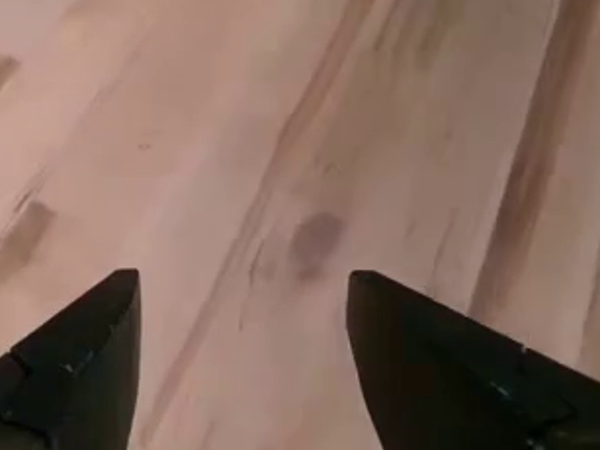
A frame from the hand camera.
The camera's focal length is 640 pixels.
Given the spot at pixel [376, 204] and the spot at pixel [69, 437], return the one farther from the camera.
A) the spot at pixel [69, 437]
B) the spot at pixel [376, 204]
Answer: B) the spot at pixel [376, 204]
Tell me if the spot at pixel [526, 45] is farther away than the spot at pixel [595, 417].
A) Yes
B) No
Answer: A) Yes
Identify the one closer to the camera: the spot at pixel [186, 177] or the spot at pixel [251, 445].
A) the spot at pixel [251, 445]
B) the spot at pixel [186, 177]
Answer: A) the spot at pixel [251, 445]
What depth does the camera see the spot at pixel [147, 73] at?
A) 0.17 m
B) 0.10 m
C) 0.06 m
D) 0.29 m
Answer: D) 0.29 m
What's the spatial distance between the spot at pixel [595, 417] and the spot at pixel [376, 204]?
A) 0.84 m
B) 0.22 m
C) 1.64 m
D) 0.43 m
Answer: B) 0.22 m
What is the Euclidean distance between the spot at pixel [186, 177] and the spot at pixel [526, 45]?
A) 0.10 m
B) 0.05 m
C) 0.19 m
Answer: C) 0.19 m
